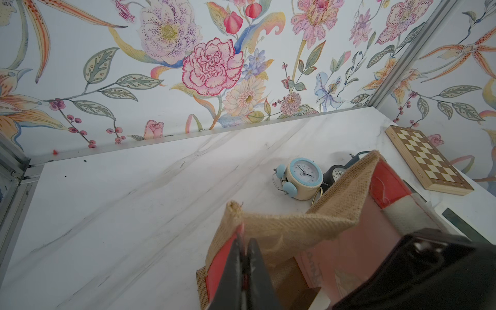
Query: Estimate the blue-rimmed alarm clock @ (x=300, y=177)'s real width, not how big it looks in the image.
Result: About 94 mm.
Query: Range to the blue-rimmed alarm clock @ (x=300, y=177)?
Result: Approximately 391 mm.
